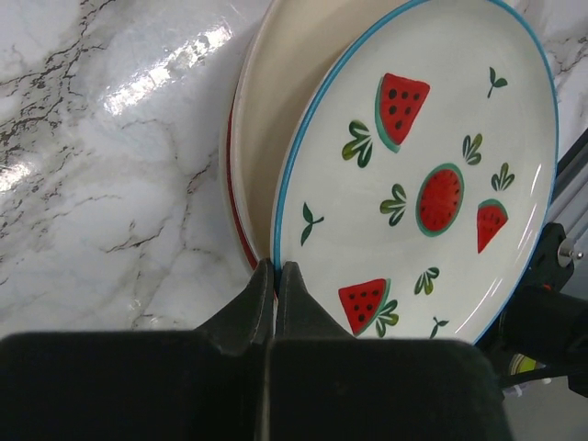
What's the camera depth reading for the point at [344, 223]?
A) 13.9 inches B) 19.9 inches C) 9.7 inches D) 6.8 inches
D
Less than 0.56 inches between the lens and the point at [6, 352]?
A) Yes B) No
B
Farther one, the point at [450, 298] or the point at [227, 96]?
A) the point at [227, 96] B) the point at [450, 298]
B
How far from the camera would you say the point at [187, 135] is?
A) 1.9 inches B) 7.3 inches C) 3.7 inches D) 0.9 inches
B
